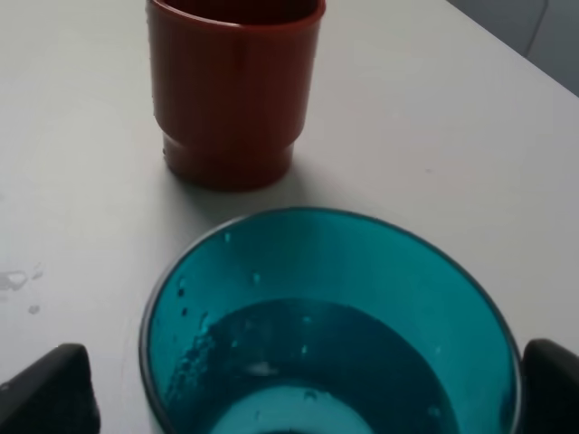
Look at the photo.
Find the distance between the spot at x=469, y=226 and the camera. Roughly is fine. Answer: The estimated depth of the spot at x=469, y=226 from the camera is 0.29m.
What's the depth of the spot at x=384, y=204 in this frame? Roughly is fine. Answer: Looking through the camera, the spot at x=384, y=204 is about 0.30m away.
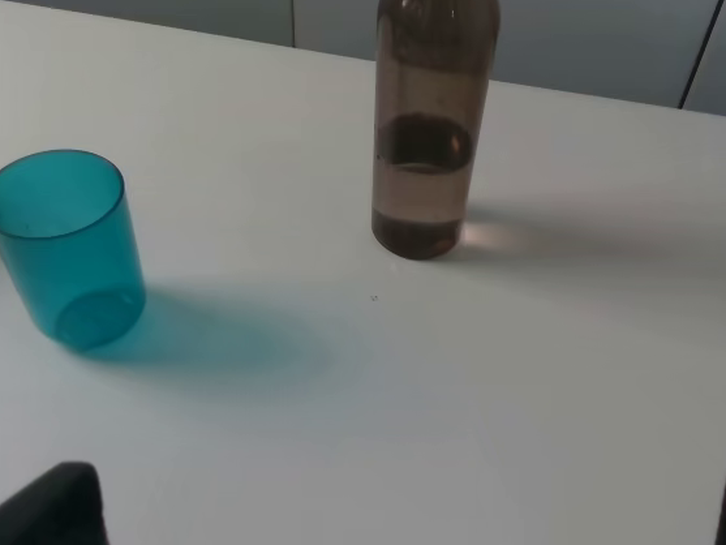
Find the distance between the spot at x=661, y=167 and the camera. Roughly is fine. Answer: The estimated depth of the spot at x=661, y=167 from the camera is 0.59m.
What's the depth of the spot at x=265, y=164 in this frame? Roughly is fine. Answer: Looking through the camera, the spot at x=265, y=164 is about 0.57m away.
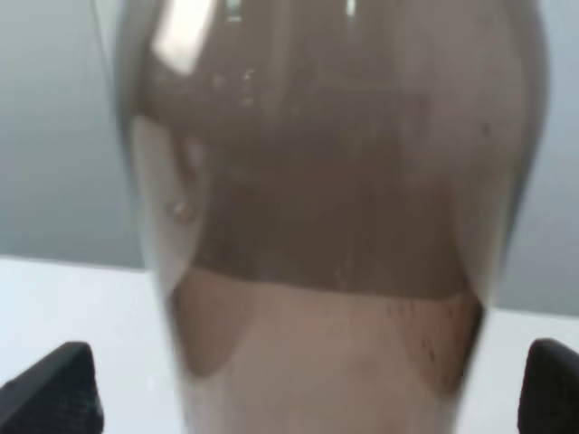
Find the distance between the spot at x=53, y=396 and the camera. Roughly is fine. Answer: The estimated depth of the spot at x=53, y=396 from the camera is 0.10m.
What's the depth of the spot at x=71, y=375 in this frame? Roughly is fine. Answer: Looking through the camera, the spot at x=71, y=375 is about 0.11m away.
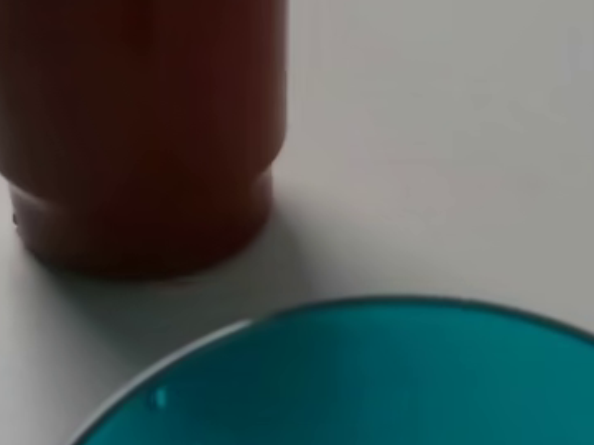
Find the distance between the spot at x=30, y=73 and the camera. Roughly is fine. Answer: The estimated depth of the spot at x=30, y=73 from the camera is 0.22m.
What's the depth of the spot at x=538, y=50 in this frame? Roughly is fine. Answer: Looking through the camera, the spot at x=538, y=50 is about 0.38m away.
